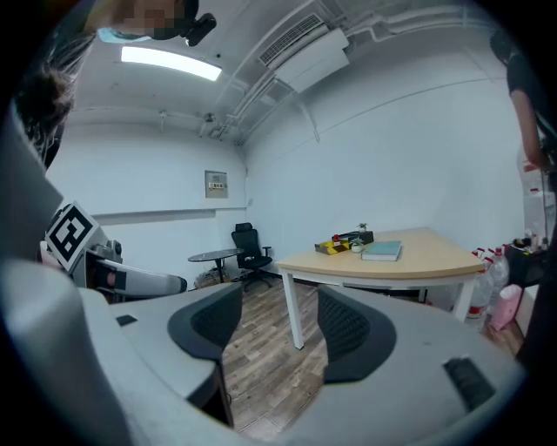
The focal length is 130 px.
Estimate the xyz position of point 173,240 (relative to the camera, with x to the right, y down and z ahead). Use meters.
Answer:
(-1.822, 0.360, 1.888)

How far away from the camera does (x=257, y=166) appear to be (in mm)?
2615

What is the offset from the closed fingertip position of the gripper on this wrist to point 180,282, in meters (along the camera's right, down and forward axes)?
(-0.102, 0.016, 0.010)

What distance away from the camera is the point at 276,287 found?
204.5 centimetres

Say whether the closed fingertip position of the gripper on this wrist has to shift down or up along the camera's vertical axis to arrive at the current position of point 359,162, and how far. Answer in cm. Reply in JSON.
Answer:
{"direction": "up", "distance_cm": 71.1}

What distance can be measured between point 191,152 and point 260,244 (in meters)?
2.370

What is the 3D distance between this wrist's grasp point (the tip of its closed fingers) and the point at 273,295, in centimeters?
200.9

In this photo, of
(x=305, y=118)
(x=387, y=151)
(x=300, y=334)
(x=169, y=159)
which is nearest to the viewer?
(x=300, y=334)

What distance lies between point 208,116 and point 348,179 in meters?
2.369

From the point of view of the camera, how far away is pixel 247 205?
112.96 inches

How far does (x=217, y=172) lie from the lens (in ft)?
8.095

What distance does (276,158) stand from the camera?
86.93 inches

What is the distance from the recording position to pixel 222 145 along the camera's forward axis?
257.9 cm

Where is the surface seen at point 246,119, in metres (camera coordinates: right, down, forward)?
(-0.665, -2.045, 2.252)

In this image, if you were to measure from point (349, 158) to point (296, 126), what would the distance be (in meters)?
1.060

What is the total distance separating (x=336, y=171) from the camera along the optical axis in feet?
4.921

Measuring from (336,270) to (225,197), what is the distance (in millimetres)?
2516

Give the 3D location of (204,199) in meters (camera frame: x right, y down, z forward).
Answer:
(-1.414, -0.394, 2.252)

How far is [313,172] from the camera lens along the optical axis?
5.679ft

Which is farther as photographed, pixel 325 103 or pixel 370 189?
pixel 325 103

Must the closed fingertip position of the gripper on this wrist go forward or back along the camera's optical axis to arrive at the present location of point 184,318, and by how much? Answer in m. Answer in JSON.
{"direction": "back", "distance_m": 0.065}

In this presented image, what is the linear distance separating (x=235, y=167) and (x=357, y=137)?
7.958ft

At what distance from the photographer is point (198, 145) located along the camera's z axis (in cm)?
222.2

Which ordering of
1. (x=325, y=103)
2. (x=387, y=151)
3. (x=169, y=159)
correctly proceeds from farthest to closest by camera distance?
(x=169, y=159) → (x=325, y=103) → (x=387, y=151)

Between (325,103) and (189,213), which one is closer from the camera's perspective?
(325,103)

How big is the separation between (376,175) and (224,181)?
260.7 centimetres

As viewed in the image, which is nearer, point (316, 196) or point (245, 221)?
point (316, 196)
